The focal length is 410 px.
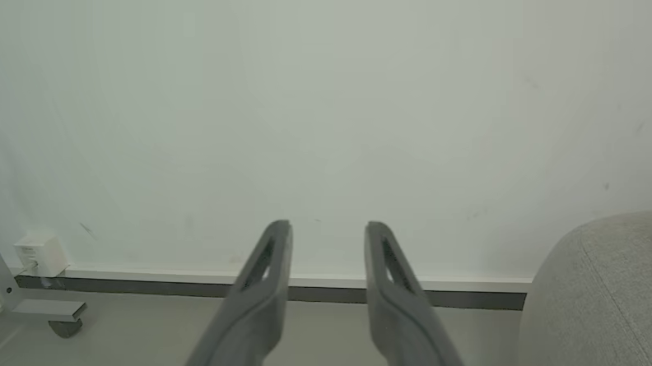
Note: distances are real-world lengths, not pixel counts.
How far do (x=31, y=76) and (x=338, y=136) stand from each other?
1.967 feet

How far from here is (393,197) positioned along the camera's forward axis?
71.7cm

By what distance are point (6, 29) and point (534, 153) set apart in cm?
94.6

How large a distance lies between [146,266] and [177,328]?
0.176 metres

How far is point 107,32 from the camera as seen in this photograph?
0.704m

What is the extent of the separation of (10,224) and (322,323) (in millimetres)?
793

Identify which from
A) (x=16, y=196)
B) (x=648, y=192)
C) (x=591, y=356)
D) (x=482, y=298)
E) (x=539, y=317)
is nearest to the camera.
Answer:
(x=591, y=356)

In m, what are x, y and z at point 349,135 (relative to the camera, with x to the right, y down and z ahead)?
(0.037, -0.080, 0.686)

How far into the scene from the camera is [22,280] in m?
0.993

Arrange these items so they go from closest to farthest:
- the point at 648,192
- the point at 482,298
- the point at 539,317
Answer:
the point at 539,317
the point at 648,192
the point at 482,298

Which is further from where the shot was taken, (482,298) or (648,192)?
(482,298)

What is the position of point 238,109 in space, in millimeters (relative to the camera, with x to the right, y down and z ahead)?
(-154, -126, 710)

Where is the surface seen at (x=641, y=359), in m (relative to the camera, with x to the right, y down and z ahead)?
(0.223, 0.125, 0.270)

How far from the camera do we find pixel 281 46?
2.131ft

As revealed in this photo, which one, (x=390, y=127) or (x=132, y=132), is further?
(x=132, y=132)

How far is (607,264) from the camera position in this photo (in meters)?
0.354

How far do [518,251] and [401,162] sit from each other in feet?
0.873

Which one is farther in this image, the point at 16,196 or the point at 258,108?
the point at 16,196

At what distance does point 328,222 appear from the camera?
76.7cm

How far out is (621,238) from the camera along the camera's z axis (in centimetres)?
37.5

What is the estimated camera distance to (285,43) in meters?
0.647

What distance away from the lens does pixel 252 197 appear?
0.782 metres

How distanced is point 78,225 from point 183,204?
0.961ft
